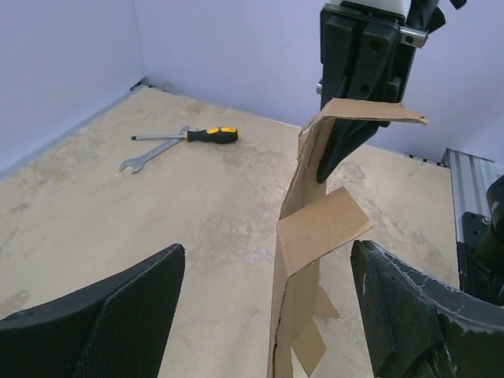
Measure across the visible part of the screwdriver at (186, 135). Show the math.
Real size: about 20.1 cm
Opposite edges: (134, 135), (239, 135)
Apparent size = 239 - 134 = 105 px
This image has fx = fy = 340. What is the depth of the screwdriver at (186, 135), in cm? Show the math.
Depth = focal length * real size / apparent size = 340 * 20.1 / 105 = 65.1 cm
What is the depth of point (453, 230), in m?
0.56
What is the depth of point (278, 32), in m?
0.68
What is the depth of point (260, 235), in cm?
50.4
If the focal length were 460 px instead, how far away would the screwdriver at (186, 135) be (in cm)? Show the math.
Depth = focal length * real size / apparent size = 460 * 20.1 / 105 = 88.1 cm
